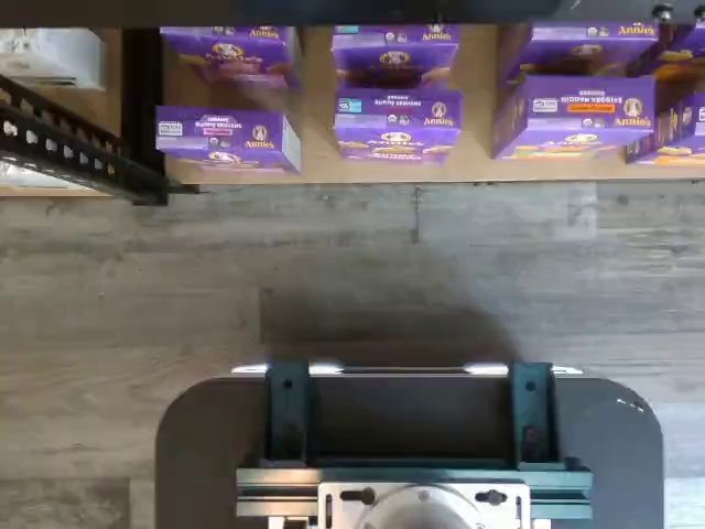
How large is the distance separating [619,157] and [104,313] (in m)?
0.783

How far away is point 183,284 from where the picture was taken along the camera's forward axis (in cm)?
100.9

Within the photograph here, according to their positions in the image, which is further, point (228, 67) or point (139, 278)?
point (139, 278)

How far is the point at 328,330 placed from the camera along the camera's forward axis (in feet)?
3.290

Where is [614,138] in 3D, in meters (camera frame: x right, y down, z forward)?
(0.284, -0.156, 0.753)

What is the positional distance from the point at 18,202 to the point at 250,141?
19.51 inches

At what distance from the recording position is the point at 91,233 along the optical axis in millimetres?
1014

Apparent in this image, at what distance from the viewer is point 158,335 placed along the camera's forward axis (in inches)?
39.81

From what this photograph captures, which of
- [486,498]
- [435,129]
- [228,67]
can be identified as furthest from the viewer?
[228,67]

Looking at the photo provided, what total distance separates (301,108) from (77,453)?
61.7 centimetres

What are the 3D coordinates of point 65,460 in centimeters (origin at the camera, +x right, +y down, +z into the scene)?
(-45.0, 27.8, 101.6)

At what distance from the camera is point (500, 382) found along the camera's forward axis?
2.186ft

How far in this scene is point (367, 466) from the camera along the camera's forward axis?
0.623 meters

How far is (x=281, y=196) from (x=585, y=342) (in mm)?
504

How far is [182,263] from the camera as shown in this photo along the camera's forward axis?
1.009 m

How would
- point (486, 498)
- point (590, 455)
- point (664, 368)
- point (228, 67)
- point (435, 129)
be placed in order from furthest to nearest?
point (664, 368) > point (228, 67) > point (435, 129) > point (590, 455) > point (486, 498)

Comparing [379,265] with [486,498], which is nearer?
[486,498]

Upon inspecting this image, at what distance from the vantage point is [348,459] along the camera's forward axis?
63.9 centimetres

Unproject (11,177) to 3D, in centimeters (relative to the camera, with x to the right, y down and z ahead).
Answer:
(-44.4, -12.5, 84.8)

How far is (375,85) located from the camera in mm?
863

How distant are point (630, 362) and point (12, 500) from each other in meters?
0.956

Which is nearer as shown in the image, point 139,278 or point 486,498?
point 486,498

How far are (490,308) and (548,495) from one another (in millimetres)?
415
